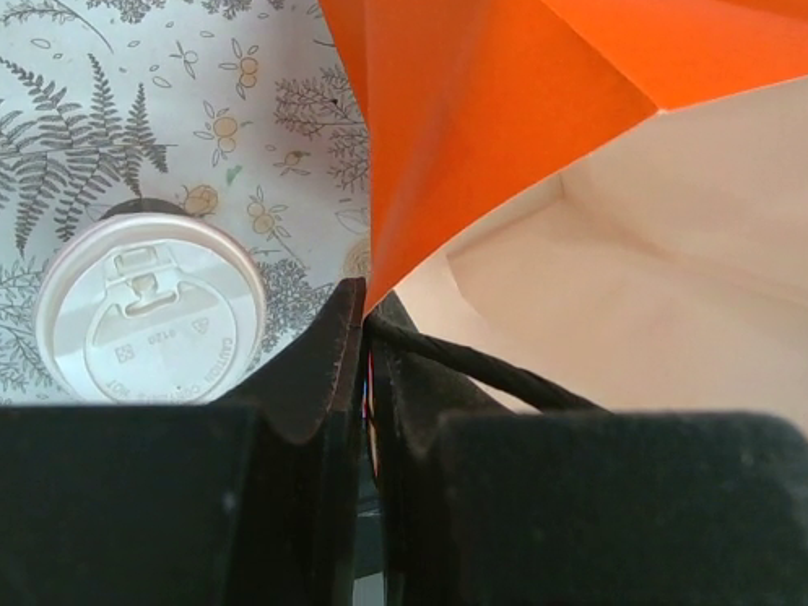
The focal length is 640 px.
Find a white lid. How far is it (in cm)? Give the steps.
Position in the image: (150, 304)
Endpoints: (36, 307), (265, 307)
Size in pixels = 265 - 36 = 229 px
Physical size ≈ 8.7 cm
Depth = focal length · physical size / size in pixels = 640 · 8.7 / 229 = 24.3 cm
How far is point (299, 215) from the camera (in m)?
0.39
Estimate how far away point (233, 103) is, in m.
0.36
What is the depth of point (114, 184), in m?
0.34
